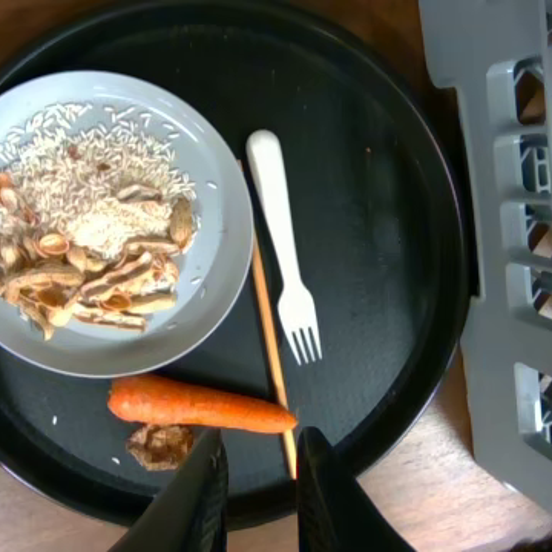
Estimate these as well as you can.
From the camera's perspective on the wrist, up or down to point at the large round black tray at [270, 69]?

Up.

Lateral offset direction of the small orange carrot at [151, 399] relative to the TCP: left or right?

Left.

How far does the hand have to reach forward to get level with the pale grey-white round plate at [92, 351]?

Roughly 20.0 centimeters.

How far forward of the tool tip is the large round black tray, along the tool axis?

Roughly 27.4 centimeters.

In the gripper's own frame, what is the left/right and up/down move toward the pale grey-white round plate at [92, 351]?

11.4 centimeters left, 11.6 centimeters down.

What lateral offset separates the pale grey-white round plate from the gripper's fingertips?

11.4 centimeters left.

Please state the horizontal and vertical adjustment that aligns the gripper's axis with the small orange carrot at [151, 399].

7.4 centimeters left, 13.9 centimeters down.

